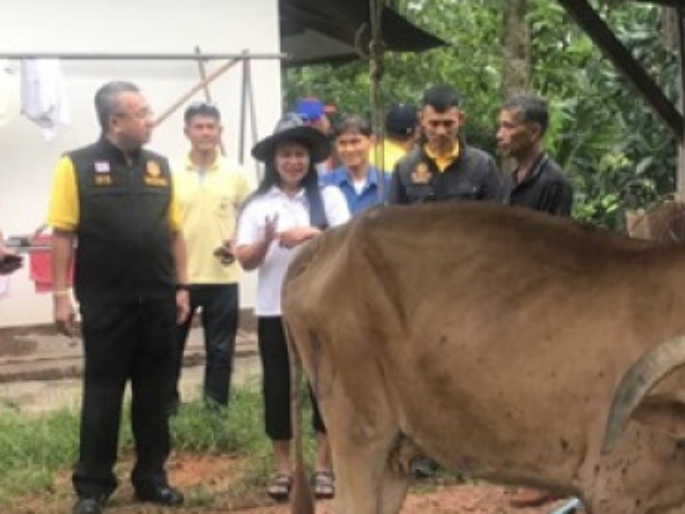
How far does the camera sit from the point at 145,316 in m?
6.66

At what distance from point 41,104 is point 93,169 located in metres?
4.18

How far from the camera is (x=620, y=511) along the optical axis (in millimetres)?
3784

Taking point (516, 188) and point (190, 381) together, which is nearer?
point (516, 188)

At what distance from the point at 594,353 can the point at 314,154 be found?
10.2 ft

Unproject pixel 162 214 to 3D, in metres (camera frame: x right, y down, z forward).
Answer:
(-0.91, -0.21, 6.67)

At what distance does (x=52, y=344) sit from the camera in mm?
11031

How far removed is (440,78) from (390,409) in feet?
47.1

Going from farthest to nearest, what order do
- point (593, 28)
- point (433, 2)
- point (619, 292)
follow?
point (433, 2) > point (593, 28) > point (619, 292)

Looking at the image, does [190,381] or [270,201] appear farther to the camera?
[190,381]

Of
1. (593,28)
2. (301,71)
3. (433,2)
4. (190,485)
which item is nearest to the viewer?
(593,28)

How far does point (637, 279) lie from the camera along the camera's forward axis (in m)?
4.03

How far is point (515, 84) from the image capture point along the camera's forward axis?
1411 cm

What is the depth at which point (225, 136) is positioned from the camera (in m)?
11.3

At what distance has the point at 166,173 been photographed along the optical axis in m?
6.78

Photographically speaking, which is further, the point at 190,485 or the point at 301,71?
the point at 301,71

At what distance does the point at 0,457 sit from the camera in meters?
7.69

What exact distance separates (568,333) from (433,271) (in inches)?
21.4

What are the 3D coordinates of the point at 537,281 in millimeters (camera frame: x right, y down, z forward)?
(620, 77, 4187)

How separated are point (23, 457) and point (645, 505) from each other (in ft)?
15.7

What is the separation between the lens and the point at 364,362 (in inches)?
174

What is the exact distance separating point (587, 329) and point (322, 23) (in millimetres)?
10126

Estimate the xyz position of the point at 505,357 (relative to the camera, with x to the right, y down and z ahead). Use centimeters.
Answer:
(51, 31, 412)
